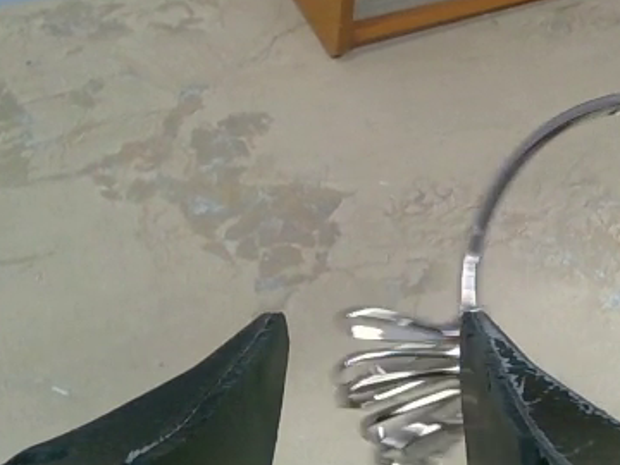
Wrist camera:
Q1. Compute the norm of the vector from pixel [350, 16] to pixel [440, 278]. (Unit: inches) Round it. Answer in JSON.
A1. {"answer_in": 8}

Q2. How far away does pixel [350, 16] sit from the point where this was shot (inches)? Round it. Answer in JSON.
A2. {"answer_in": 19}

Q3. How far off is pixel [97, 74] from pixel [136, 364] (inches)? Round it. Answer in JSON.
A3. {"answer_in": 9}

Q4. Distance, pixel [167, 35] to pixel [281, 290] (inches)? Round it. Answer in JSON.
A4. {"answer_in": 10}

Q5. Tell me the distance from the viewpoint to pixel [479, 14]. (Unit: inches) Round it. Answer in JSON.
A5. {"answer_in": 22}

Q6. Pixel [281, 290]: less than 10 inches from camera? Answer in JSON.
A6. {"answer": false}

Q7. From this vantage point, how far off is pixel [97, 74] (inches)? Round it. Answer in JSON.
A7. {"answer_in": 20}

